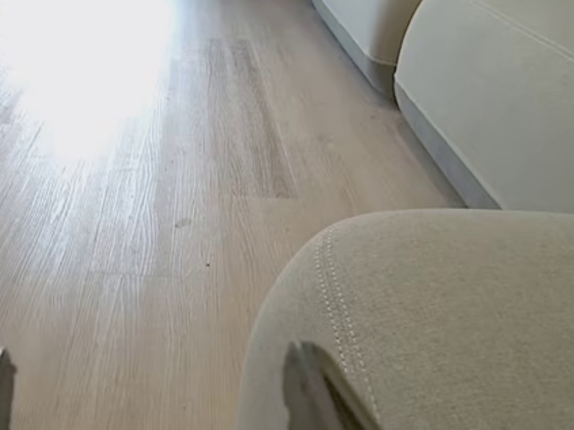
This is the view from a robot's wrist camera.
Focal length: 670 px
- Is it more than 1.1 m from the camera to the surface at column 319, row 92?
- yep
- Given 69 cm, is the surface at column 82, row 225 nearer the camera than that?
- nope
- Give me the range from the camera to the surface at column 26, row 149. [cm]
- about 133.2 cm
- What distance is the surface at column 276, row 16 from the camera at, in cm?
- about 262.7 cm
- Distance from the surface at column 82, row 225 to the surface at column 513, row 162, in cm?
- about 67.2 cm
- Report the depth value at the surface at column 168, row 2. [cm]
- about 270.5 cm
